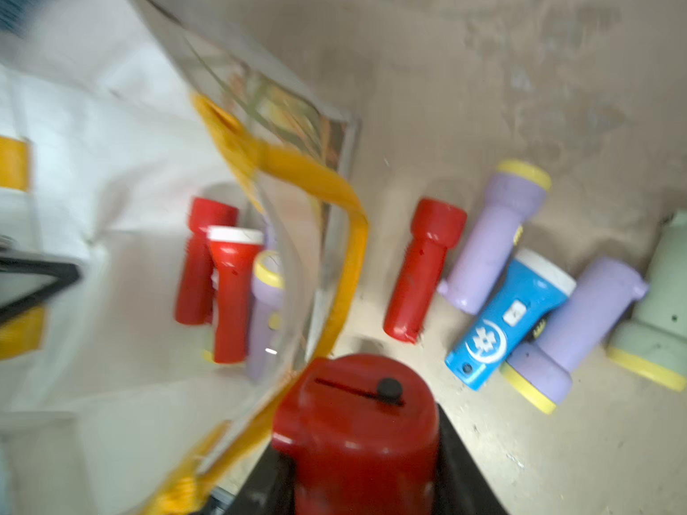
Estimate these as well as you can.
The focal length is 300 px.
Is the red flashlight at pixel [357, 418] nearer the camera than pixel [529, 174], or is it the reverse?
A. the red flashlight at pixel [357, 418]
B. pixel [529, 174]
A
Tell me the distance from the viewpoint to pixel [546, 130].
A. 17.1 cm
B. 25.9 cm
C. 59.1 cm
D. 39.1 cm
B
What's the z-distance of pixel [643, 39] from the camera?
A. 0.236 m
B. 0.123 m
A
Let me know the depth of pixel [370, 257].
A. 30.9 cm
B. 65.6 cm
A
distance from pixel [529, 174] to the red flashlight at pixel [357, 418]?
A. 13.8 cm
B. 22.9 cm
B
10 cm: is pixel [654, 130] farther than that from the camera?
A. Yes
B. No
A
